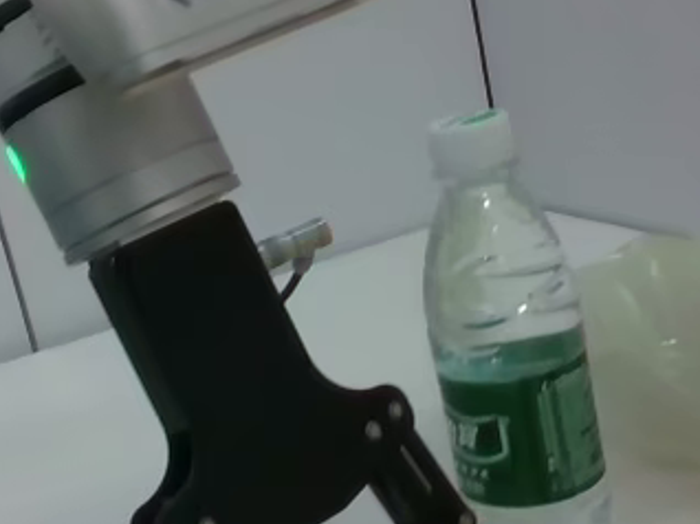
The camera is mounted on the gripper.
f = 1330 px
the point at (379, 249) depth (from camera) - 105.1 centimeters
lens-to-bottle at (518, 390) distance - 51.5 centimeters
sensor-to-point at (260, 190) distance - 101.3 centimeters
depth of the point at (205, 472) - 37.0 centimeters
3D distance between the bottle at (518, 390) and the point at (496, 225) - 6.4 centimeters
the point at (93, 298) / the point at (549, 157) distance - 36.2 centimeters
